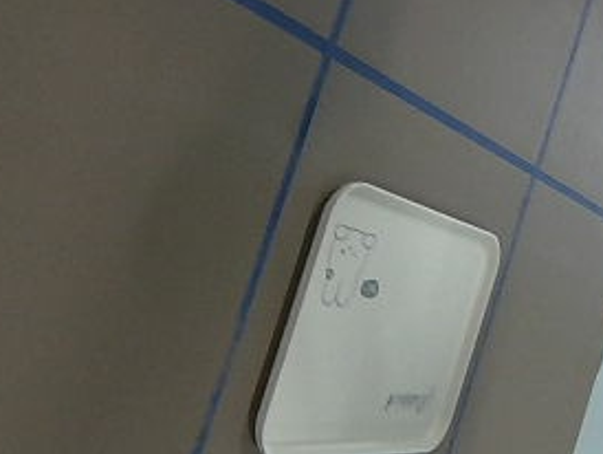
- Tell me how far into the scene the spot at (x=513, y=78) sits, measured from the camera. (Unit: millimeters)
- 952 mm
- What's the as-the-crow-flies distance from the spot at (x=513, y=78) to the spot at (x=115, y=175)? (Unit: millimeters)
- 477 mm
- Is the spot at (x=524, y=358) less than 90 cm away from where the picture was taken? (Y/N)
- N
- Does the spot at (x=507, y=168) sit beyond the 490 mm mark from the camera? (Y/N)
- Y
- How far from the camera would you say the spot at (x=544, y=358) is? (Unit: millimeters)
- 1191 mm
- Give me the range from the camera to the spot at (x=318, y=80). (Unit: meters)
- 0.722 m
